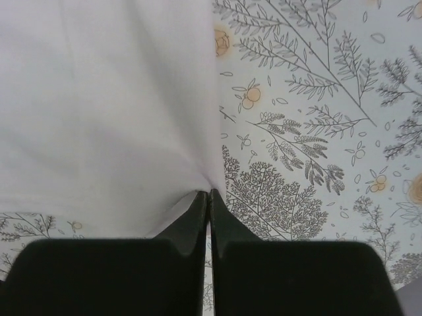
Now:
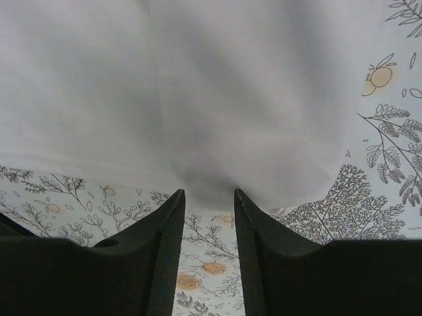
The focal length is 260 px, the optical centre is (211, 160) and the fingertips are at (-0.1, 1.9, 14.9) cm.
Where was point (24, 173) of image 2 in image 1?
[0, 224]
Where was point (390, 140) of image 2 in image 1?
[279, 137]
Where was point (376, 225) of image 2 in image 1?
[301, 208]
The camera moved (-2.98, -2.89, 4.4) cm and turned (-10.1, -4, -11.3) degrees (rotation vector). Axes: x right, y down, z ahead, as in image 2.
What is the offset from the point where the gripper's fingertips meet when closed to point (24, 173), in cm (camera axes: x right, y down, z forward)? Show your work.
Match in image 1: (0, 224)
Lens distortion: small
Corrected for the turn = (0, 224) rotated by (10.1, 4, 11.3) degrees = (28, 137)
Parallax in y = 137 − 173 = -36 px
Pixels from centre = 137 − 160 = -23 px
Depth = (focal length × move down − pixels from centre × move ahead) ÷ parallax = (260 × (-2.89) − (-23) × 4.4) ÷ (-36) = (-751.4 − (-101.2)) ÷ (-36) = -650.2 ÷ (-36) = 18.1 cm
Right of the camera ≈ -13.2 cm
Down from the camera ≈ 0.9 cm
From the fingertips = (right, down, depth) − fingertips = (-13.2, 0.9, 18.1) − (-0.1, 1.9, 14.9) = (-13.1, -1.0, 3.2) cm
Would the fingertips close on that exact spot? no
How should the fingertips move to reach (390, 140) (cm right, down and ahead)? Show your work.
Match in image 1: (279, 137)
Lens distortion: small
Corrected for the turn = (279, 137) rotated by (10.1, 4, 11.3) degrees = (309, 105)
Parallax in x = 309 − 390 = -81 px
Pixels from centre = 309 − 211 = 98 px
Depth = (focal length × move right − pixels from centre × move ahead) ÷ parallax = (260 × (-2.98) − 98 × 4.4) ÷ (-81) = (-774.8 − 431.2) ÷ (-81) = -1206 ÷ (-81) = 14.9 cm
Right of the camera ≈ 10.4 cm
Down from the camera ≈ -1.2 cm
From the fingertips = (right, down, depth) − fingertips = (10.4, -1.2, 14.9) − (-0.1, 1.9, 14.9) = (10.5, -3.1, 0.0) cm
Would the fingertips close on that exact spot? no
